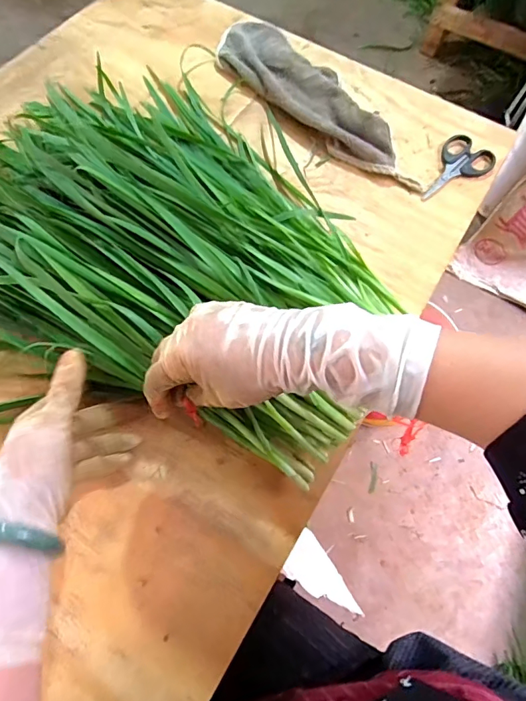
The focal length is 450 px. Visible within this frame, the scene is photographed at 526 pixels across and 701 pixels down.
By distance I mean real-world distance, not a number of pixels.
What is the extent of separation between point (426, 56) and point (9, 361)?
1.73m

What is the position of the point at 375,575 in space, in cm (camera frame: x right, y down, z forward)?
(21.2, 42.3, 84.3)

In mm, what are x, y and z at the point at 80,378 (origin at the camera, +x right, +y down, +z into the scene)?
(-130, 20, 319)

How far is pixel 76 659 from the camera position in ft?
1.06

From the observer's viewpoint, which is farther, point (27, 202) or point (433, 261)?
point (433, 261)

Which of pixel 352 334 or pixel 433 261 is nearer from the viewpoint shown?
pixel 352 334

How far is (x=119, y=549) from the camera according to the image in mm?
355

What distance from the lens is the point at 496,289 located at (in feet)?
3.69

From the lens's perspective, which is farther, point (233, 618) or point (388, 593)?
point (388, 593)

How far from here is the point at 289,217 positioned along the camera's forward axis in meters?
0.44

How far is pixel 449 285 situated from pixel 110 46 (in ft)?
2.91

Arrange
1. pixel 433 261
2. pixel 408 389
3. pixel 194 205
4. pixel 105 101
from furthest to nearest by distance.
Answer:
pixel 105 101
pixel 433 261
pixel 194 205
pixel 408 389

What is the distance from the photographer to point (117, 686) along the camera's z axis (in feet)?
1.04

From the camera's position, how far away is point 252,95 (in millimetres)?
577

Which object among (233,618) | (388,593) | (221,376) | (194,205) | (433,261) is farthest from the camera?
(388,593)

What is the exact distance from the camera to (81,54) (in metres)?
0.60

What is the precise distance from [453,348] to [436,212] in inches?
13.16

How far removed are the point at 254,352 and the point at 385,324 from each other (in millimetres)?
76

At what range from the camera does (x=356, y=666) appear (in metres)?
0.37

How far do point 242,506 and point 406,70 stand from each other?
163.7 cm

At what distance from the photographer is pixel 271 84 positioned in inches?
22.15

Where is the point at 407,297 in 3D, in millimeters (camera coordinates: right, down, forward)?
(149, -55, 462)

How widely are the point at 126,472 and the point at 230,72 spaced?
517 mm
